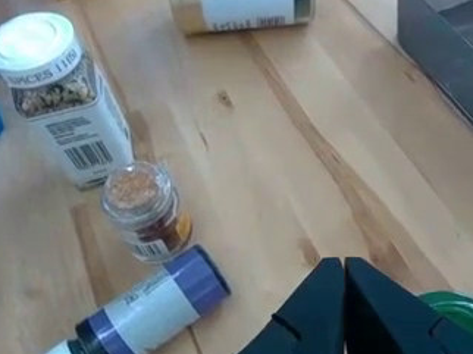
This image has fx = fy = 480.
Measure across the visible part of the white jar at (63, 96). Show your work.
True size ≈ 4.9 cm
Endpoints: (26, 120), (102, 72)
Apparent size = √((102 − 26)² + (120 − 72)²) = 90 px
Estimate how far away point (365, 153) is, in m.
0.33
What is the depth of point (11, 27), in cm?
24.9
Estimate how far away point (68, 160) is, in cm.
29.4
